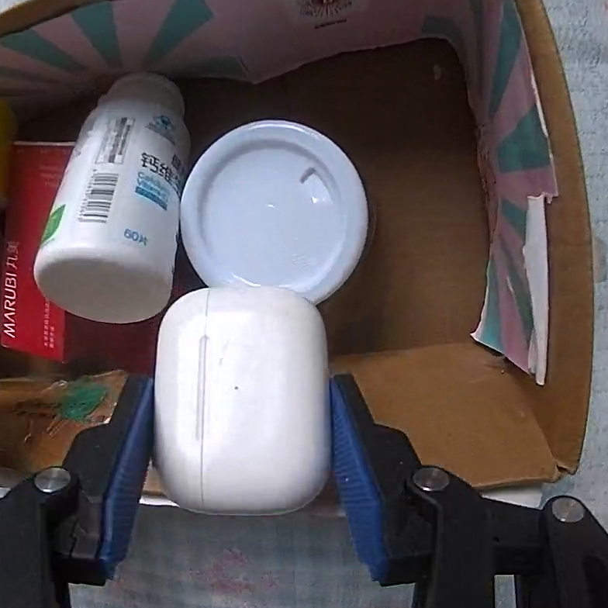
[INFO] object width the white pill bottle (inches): 2
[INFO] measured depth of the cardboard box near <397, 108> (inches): 8
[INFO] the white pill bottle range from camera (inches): 6
